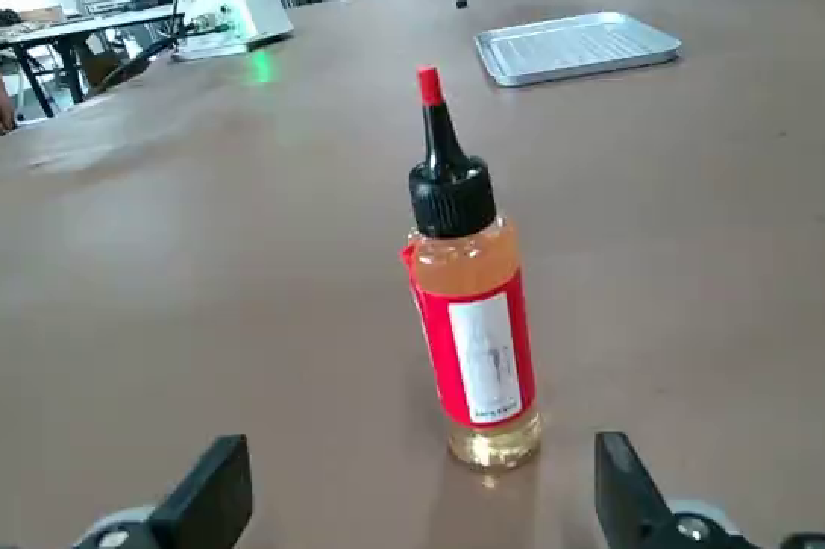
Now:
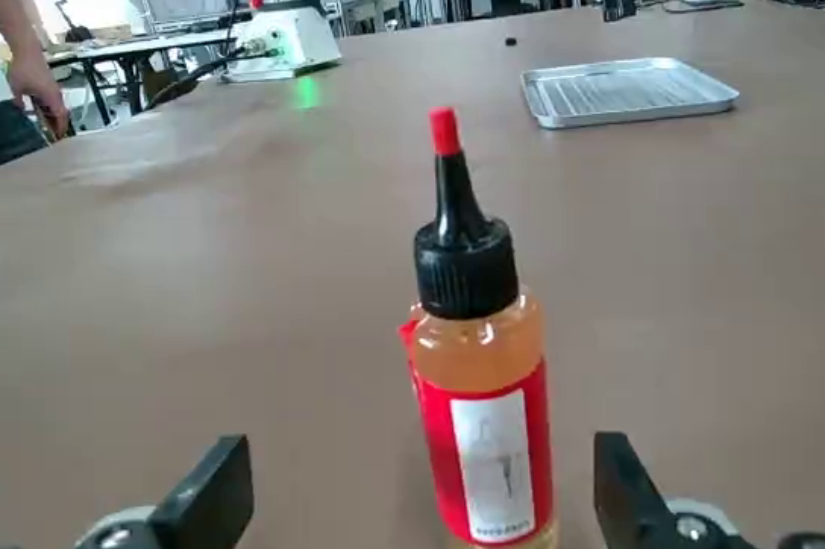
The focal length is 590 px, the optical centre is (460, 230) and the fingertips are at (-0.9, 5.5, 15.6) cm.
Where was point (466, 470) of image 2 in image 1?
[463, 363]
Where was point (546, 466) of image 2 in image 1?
[527, 356]
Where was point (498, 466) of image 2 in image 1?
[489, 358]
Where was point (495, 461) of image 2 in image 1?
[487, 354]
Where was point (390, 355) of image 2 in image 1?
[377, 299]
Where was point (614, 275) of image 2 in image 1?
[574, 213]
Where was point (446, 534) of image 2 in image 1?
[449, 424]
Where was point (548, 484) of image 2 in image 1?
[530, 372]
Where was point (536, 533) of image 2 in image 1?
[522, 413]
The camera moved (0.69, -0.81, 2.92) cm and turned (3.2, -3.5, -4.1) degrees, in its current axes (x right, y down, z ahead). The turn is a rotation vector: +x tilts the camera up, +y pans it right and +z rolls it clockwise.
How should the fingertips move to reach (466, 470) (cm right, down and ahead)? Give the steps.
In image 1: (463, 363)
Lens distortion: small
With the camera's turn undone = (463, 363) rotated by (-3.2, 3.5, 4.1) degrees = (489, 400)
Shift in y = 400 − 470 = -70 px
Pixels from centre = 400 − 230 = 170 px
Depth = (focal length × move down − pixels from centre × move ahead) ÷ shift = (590 × (-0.81) − 170 × 2.92) ÷ (-70) = (-477.9 − 496.4) ÷ (-70) = -974.3 ÷ (-70) = 13.9 cm
Right of the camera = (x − centre x) × depth ÷ focal length = (466 − 460) × 13.9 ÷ 590 = 0.1 cm
Down from the camera = (y − centre y) × depth ÷ focal length = (470 − 230) × 13.9 ÷ 590 = 5.7 cm
Offset = (right, down, depth) − fingertips = (0.1, 5.7, 13.9) − (-0.9, 5.5, 15.6) = (1.0, 0.2, -1.7) cm
Between the fingers? yes
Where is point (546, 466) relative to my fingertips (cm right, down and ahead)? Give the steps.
In image 1: (527, 356)
Lens distortion: small
With the camera's turn undone = (527, 356) rotated by (-3.2, 3.5, 4.1) degrees = (554, 398)
Shift in y = 398 − 466 = -68 px
Pixels from centre = 398 − 230 = 168 px
Depth = (focal length × move down − pixels from centre × move ahead) ÷ shift = (590 × (-0.81) − 168 × 2.92) ÷ (-68) = (-477.9 − 490.56) ÷ (-68) = -968.46 ÷ (-68) = 14.2 cm
Right of the camera = (x − centre x) × depth ÷ focal length = (546 − 460) × 14.2 ÷ 590 = 2.1 cm
Down from the camera = (y − centre y) × depth ÷ focal length = (466 − 230) × 14.2 ÷ 590 = 5.7 cm
Offset = (right, down, depth) − fingertips = (2.1, 5.7, 14.2) − (-0.9, 5.5, 15.6) = (3.0, 0.2, -1.4) cm
Between the fingers? maybe
